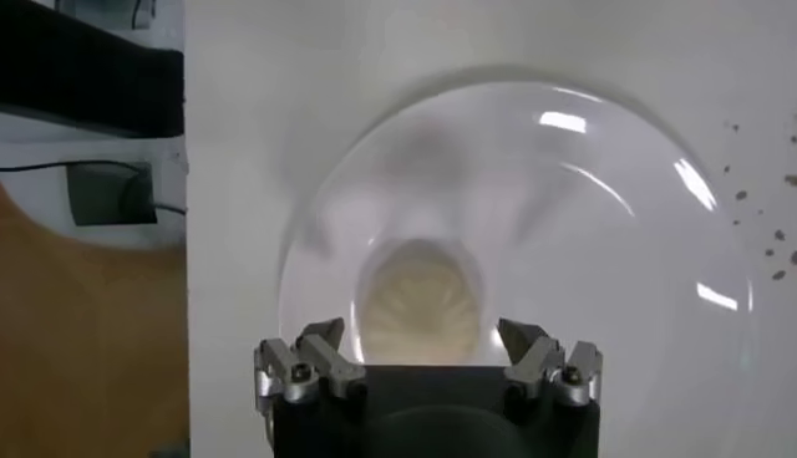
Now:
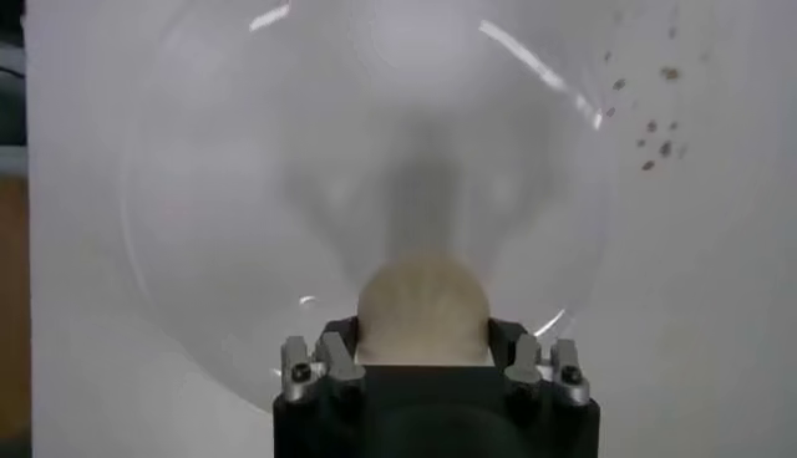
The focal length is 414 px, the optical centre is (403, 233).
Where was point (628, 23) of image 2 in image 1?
[745, 135]
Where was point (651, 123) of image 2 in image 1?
[779, 233]
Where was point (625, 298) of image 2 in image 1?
[767, 412]
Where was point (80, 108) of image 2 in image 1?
[234, 254]
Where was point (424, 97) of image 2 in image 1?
[548, 224]
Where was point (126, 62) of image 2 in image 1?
[273, 210]
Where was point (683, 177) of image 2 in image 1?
out of view
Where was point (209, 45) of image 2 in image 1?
[353, 196]
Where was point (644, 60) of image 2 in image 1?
[765, 170]
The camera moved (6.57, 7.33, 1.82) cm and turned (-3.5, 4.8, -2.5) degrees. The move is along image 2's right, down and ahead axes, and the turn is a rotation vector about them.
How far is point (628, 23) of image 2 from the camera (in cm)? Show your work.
In image 1: (745, 135)
Lens distortion: small
Corrected for the turn = (745, 135) rotated by (3.5, -4.8, 2.5) degrees = (699, 129)
Shift in y = 129 − 23 = 106 px
Pixels from centre = 129 − 233 = -104 px
Depth = (focal length × move down − pixels from centre × move ahead) ÷ shift = (414 × 7.33 − (-104) × 1.82) ÷ 106 = (3034.62 − (-189.28)) ÷ 106 = 3223.9 ÷ 106 = 30.4 cm
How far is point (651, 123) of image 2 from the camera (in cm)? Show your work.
In image 1: (779, 233)
Lens distortion: small
Corrected for the turn = (779, 233) rotated by (3.5, -4.8, 2.5) degrees = (720, 223)
Shift in y = 223 − 123 = 100 px
Pixels from centre = 223 − 233 = -10 px
Depth = (focal length × move down − pixels from centre × move ahead) ÷ shift = (414 × 7.33 − (-10) × 1.82) ÷ 100 = (3034.62 − (-18.2)) ÷ 100 = 3052.82 ÷ 100 = 30.5 cm
